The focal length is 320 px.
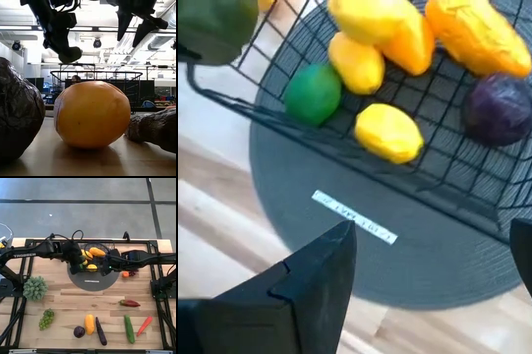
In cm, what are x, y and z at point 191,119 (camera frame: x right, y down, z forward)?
(-19.2, -6.9, 41.3)

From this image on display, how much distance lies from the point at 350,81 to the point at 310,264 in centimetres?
27.1

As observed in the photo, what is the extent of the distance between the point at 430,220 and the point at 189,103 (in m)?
0.321

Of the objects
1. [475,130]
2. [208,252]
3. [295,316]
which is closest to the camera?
[295,316]

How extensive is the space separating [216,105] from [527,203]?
36.5cm

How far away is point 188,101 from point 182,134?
4.1cm

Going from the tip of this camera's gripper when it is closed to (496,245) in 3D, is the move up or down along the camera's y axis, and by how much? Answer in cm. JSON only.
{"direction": "down", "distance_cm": 4.6}

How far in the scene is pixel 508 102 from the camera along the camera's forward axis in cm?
24.9

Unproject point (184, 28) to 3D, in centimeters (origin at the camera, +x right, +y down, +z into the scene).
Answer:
(-8.9, -7.9, 18.4)

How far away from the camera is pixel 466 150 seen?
0.308 metres

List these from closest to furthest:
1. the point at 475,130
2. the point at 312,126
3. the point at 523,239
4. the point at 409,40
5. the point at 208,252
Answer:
the point at 523,239, the point at 475,130, the point at 409,40, the point at 312,126, the point at 208,252

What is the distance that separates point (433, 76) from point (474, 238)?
0.573 feet

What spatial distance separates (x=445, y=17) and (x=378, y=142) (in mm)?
129

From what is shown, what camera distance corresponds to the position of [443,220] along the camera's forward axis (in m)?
0.302

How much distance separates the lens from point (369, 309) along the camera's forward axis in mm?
308

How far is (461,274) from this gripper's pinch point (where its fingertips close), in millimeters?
210

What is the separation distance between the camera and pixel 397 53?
1.014 ft

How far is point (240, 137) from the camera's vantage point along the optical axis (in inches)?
15.28

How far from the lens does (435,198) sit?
1.009 feet

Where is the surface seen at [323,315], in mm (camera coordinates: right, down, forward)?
(-7, 32, 76)

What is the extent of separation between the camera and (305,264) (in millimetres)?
74

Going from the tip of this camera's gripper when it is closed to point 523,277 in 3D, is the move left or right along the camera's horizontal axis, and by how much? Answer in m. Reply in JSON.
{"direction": "right", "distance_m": 0.023}

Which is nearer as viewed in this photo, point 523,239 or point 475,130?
point 523,239

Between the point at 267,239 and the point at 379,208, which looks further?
the point at 267,239

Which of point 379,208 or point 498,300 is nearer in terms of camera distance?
point 498,300

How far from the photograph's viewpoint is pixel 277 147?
370 millimetres

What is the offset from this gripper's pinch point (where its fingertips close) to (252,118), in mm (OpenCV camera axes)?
(-99, -60, 134)
